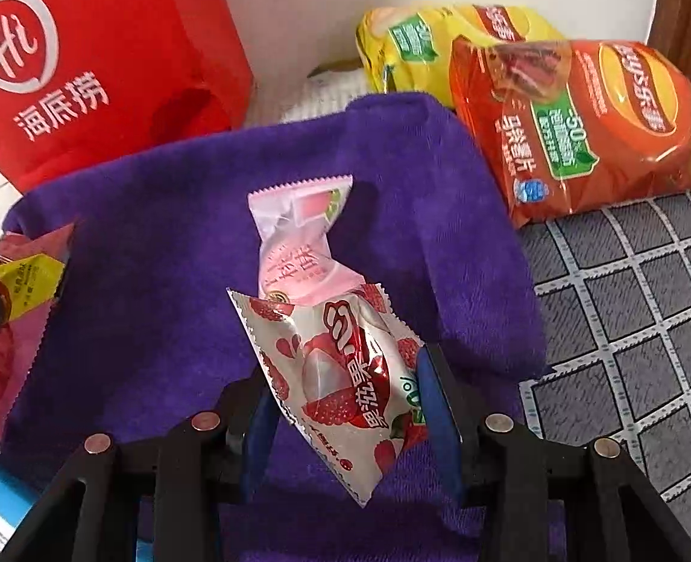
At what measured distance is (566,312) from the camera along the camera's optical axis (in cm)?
15.1

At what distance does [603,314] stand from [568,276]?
27 millimetres

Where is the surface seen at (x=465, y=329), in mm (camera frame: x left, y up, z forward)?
(-43, -18, 128)

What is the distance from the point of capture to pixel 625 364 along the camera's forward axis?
0.13m

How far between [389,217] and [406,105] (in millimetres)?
62

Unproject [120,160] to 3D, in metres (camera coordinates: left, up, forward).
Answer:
(0.156, 0.080, 0.212)

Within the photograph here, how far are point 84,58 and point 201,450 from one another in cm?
22.6

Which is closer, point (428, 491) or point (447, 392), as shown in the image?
point (447, 392)

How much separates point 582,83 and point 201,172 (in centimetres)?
22.7

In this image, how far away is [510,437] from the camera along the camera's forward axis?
72mm

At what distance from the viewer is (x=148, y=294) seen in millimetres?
193

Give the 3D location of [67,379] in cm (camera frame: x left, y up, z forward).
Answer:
(16.9, -6.3, 17.4)

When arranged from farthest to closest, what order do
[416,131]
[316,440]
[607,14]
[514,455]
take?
[607,14]
[416,131]
[316,440]
[514,455]

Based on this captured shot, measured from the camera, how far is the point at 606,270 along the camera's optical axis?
15.6 centimetres

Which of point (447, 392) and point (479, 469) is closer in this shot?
point (479, 469)

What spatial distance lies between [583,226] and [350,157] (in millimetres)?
133

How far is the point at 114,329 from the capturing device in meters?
0.19

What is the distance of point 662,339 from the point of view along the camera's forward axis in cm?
13.2

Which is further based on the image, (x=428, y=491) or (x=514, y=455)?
(x=428, y=491)

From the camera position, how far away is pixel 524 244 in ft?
0.56

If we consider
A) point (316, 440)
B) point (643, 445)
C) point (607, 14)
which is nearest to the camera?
point (316, 440)

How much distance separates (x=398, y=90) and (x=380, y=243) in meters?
0.10

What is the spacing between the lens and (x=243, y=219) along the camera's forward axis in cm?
20.2
